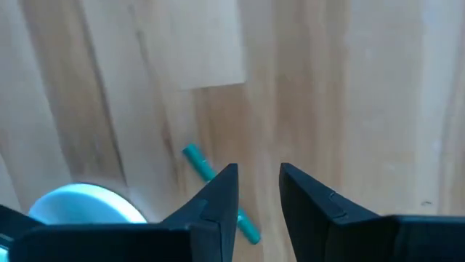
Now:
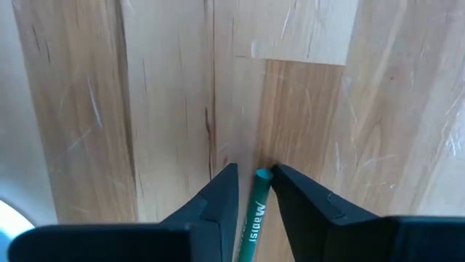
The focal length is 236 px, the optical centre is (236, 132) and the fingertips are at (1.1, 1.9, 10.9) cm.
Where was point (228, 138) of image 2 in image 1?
[181, 146]
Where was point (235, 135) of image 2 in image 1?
[185, 143]
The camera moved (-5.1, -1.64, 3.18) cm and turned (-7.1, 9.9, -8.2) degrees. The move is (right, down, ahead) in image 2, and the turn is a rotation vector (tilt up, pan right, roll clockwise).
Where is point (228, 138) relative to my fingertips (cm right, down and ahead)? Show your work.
Match in image 1: (181, 146)
Lens distortion: small
Without the rotation = (181, 146) rotated by (7.1, -9.9, 8.2) degrees = (136, 105)
Disparity in x = 136 - 228 = -92 px
Pixels from centre = 136 - 236 = -100 px
Depth = (focal length * move right - pixels from centre * move ahead) / disparity = (236 * (-5.1) - (-100) * 3.18) / (-92) = (-1203.6 - (-318)) / (-92) = -885.6 / (-92) = 9.6 cm
Right of the camera = (x - centre x) * depth / focal length = (228 - 236) * 9.6 / 236 = -0.3 cm
Down from the camera = (y - centre y) * depth / focal length = (138 - 132) * 9.6 / 236 = 0.2 cm
Offset = (right, down, depth) - fingertips = (-0.3, 0.2, 9.6) - (1.1, 1.9, 10.9) = (-1.4, -1.7, -1.3) cm
Is that point where the fingertips would close? no
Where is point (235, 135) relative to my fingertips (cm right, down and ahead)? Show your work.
Match in image 1: (185, 143)
Lens distortion: small
Without the rotation = (185, 143) rotated by (7.1, -9.9, 8.2) degrees = (141, 103)
Disparity in x = 141 - 235 = -94 px
Pixels from centre = 141 - 236 = -95 px
Depth = (focal length * move right - pixels from centre * move ahead) / disparity = (236 * (-5.1) - (-95) * 3.18) / (-94) = (-1203.6 - (-302.1)) / (-94) = -901.5 / (-94) = 9.6 cm
Right of the camera = (x - centre x) * depth / focal length = (235 - 236) * 9.6 / 236 = 0.0 cm
Down from the camera = (y - centre y) * depth / focal length = (135 - 132) * 9.6 / 236 = 0.1 cm
Offset = (right, down, depth) - fingertips = (0.0, 0.1, 9.6) - (1.1, 1.9, 10.9) = (-1.1, -1.8, -1.3) cm
Is that point where the fingertips would close? no
